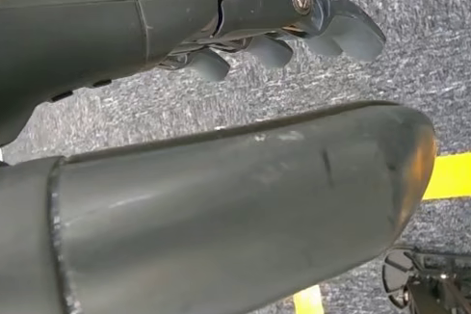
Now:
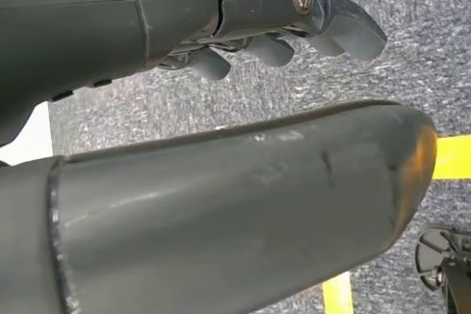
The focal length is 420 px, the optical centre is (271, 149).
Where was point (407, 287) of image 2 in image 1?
[377, 307]
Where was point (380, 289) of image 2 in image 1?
[352, 311]
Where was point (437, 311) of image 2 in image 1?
out of view
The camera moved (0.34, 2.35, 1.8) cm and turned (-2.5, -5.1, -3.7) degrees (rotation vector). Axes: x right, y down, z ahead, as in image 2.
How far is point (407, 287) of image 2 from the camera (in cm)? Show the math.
Match in image 1: (377, 307)
Lens distortion: small
Corrected for the turn = (377, 307) rotated by (2.5, 5.1, 3.7) degrees = (406, 298)
Disparity in y = 298 - 287 = 11 px
Pixels from centre = 298 - 149 = 149 px
Depth = (focal length * move down - pixels from centre * move ahead) / disparity = (420 * 2.35 - 149 * 1.8) / 11 = (987 - 268.2) / 11 = 718.8 / 11 = 65.3 cm
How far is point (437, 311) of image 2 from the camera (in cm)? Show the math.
Match in image 1: out of view, so can't triangulate
Depth by eye ≈ 62.6 cm
